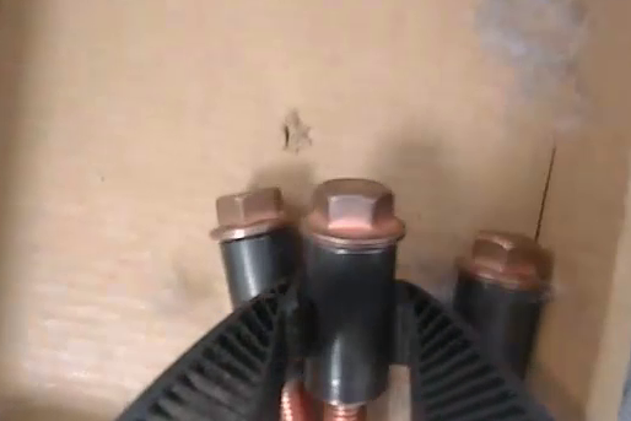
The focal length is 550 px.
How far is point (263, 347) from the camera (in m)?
0.102
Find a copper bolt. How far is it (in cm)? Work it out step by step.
Position in the image: (507, 259)
Edge pixels: (473, 249), (551, 271)
Span in pixels = √((551 - 473)² + (271 - 249)²) = 81 px
Physical span ≈ 2.3 cm
Depth = focal length · physical span / span in pixels = 550 · 2.3 / 81 = 15.6 cm
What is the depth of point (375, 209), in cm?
11.6
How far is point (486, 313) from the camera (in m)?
0.144
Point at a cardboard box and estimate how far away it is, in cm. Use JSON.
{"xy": [150, 46], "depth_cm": 16.3}
